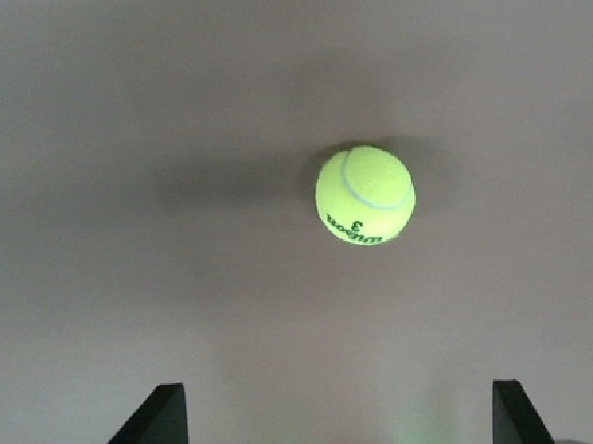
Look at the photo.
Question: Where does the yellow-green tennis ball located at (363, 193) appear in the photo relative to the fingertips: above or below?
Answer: Above

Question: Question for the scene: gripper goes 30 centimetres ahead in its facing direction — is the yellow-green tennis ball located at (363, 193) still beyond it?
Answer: No

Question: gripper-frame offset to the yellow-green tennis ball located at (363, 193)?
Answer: 0.6 centimetres to the right, then 4.7 centimetres up, then 15.9 centimetres forward

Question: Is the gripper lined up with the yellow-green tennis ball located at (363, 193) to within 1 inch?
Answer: No

